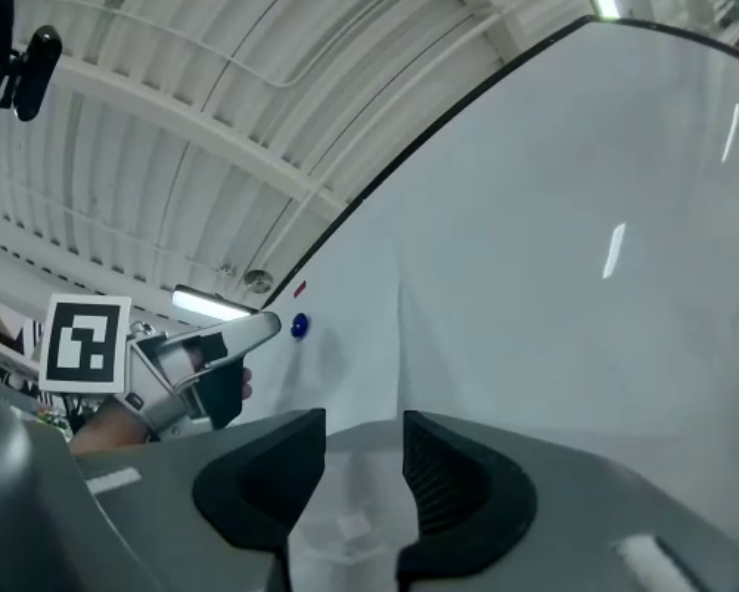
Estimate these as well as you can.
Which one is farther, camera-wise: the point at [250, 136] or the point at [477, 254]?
point at [250, 136]

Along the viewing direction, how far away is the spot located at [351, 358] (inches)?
6.8

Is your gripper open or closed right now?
My gripper is open, with a gap between its two black fingertips.

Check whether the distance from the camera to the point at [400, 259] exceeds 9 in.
no

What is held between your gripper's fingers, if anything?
Nothing that can be seen

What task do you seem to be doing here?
I seem to be working at a large whiteboard-like surface, alongside another hand-held gripper near a small blue object on it.

